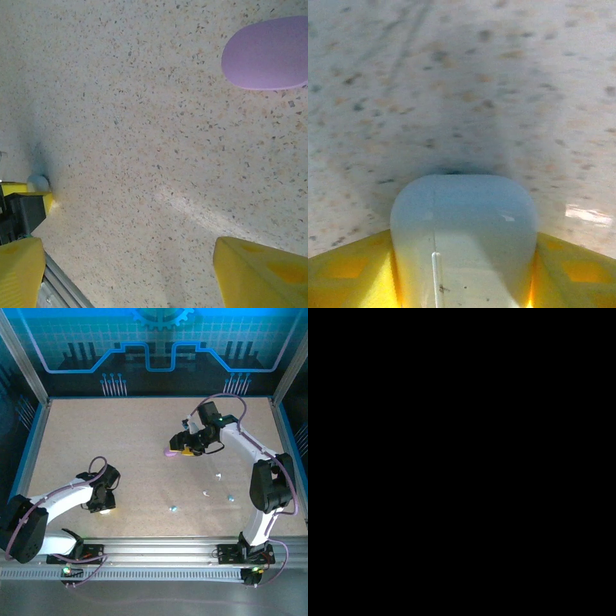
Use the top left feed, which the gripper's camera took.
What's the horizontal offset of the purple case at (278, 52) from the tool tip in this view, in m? 0.089 m right
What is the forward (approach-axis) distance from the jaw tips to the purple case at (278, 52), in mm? Around 91 mm
